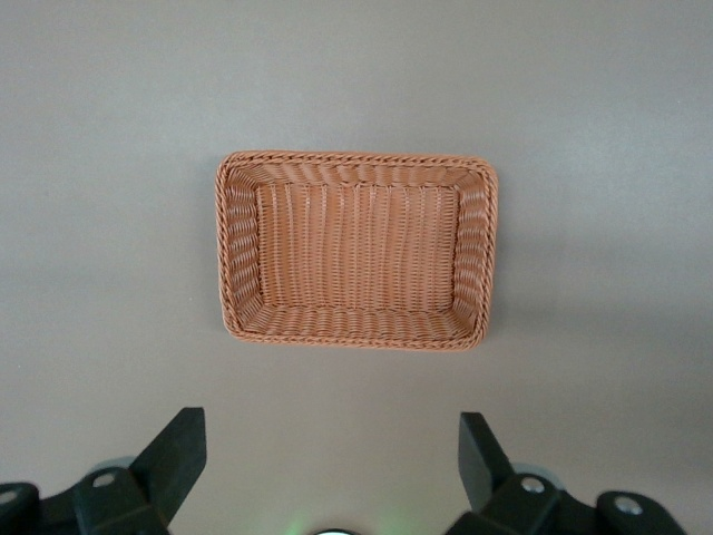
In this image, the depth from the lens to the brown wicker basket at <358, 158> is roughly 517 mm.
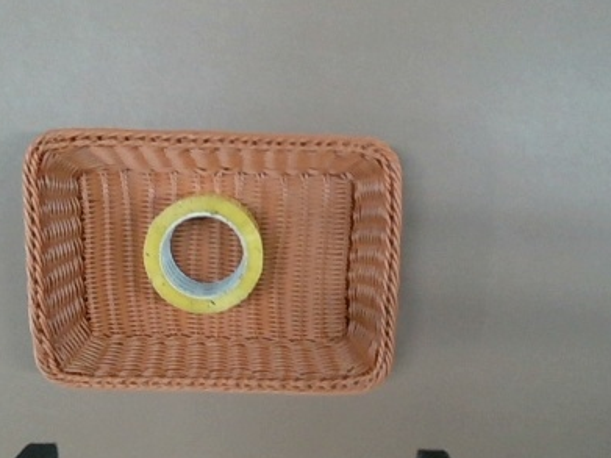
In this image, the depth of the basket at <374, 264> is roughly 591 mm.
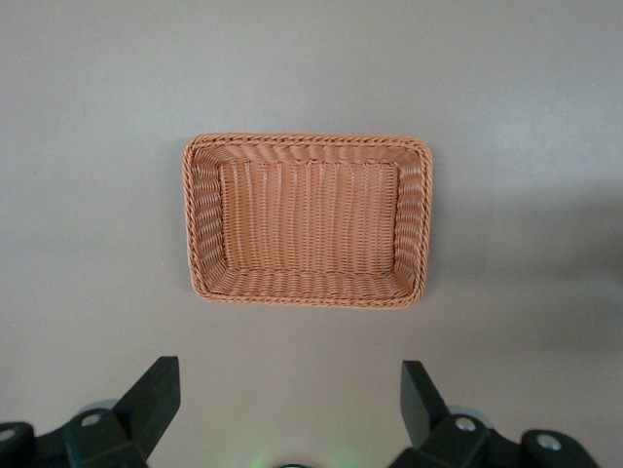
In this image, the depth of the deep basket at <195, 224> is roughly 546 mm.
